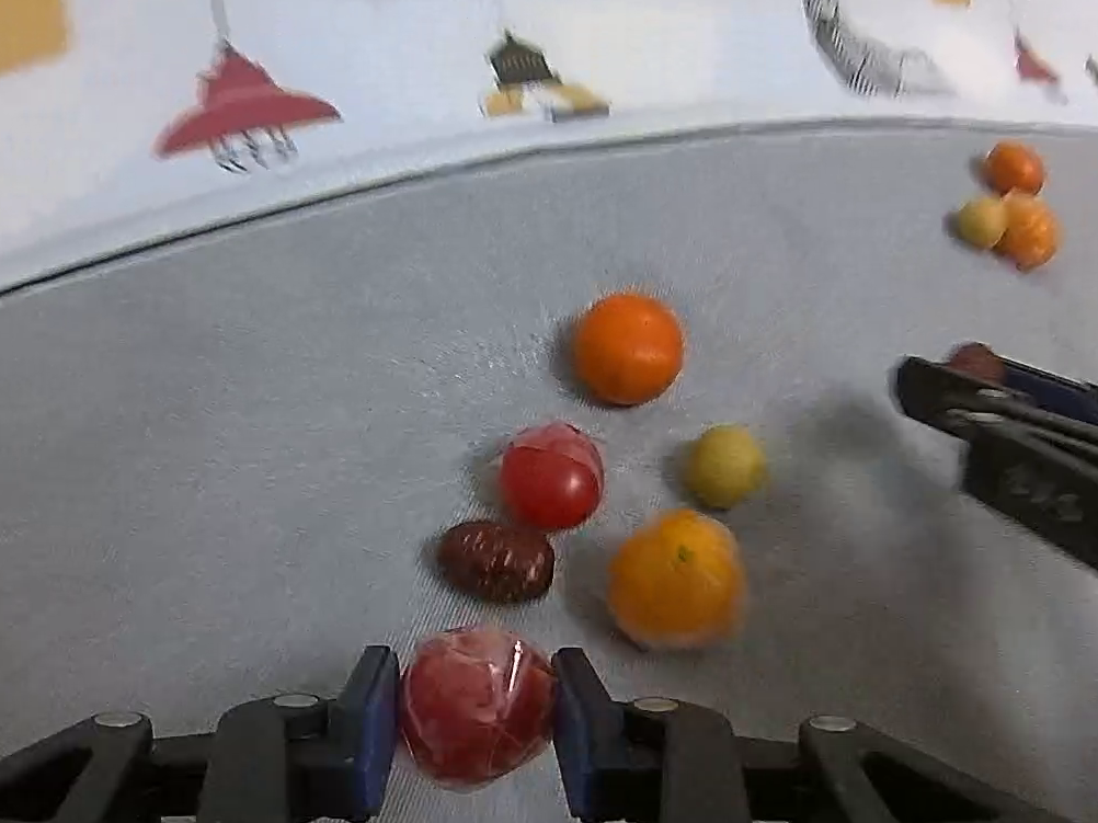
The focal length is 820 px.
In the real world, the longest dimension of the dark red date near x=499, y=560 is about 3.5 cm.
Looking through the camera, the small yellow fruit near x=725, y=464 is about 24.5 cm away.
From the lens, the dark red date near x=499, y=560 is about 22.3 cm away.
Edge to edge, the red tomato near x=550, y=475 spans 3.1 cm.
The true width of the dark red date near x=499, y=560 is 2.3 cm.
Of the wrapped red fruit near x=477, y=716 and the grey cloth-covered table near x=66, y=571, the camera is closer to the wrapped red fruit.
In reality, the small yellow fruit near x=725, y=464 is 2.9 cm wide.
